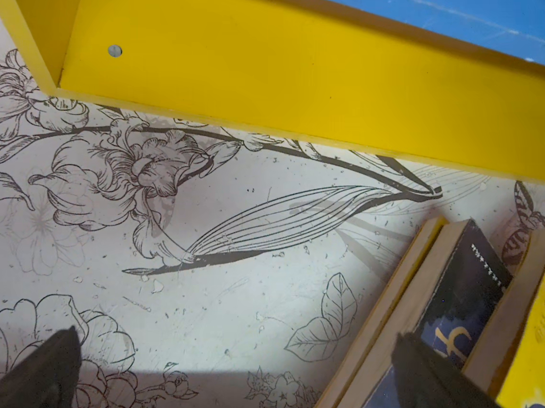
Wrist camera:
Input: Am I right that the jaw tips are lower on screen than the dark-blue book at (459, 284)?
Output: Yes.
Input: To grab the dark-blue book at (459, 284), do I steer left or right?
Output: Right.
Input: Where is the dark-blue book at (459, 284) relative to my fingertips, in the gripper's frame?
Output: 0.156 m right, then 0.079 m down, then 0.101 m forward.
